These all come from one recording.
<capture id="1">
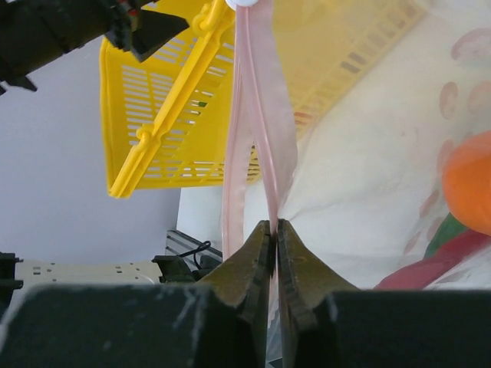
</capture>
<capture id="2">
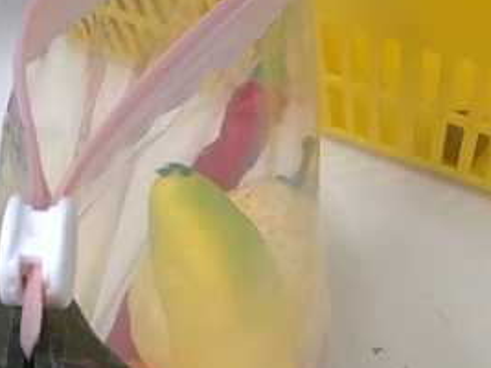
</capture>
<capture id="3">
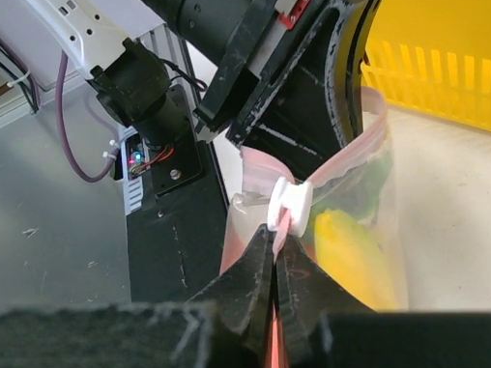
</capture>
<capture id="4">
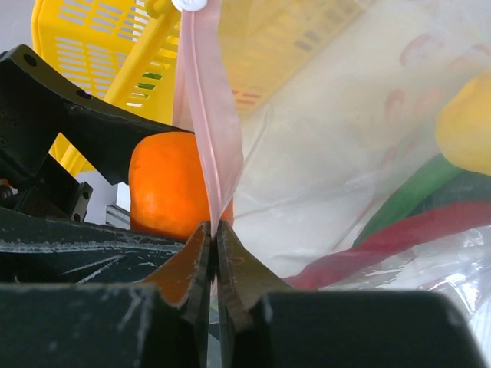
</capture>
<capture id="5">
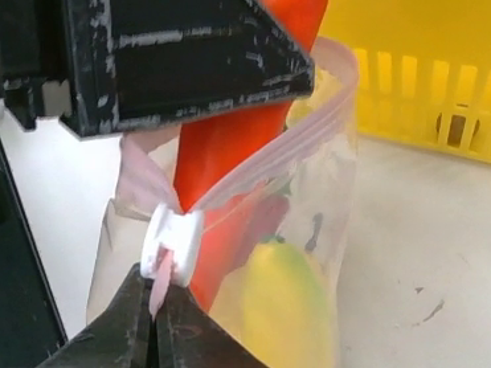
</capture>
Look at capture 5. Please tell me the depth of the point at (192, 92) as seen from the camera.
6.3 in
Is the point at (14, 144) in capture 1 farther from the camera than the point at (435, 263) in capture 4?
yes
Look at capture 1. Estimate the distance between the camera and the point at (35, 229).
29.2 in
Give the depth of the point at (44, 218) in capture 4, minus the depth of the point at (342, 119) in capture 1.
-13.0 in
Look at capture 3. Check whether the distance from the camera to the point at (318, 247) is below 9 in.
yes
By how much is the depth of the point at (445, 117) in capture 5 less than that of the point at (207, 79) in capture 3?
9.9 in
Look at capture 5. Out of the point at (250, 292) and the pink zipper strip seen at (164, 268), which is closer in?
the pink zipper strip seen at (164, 268)
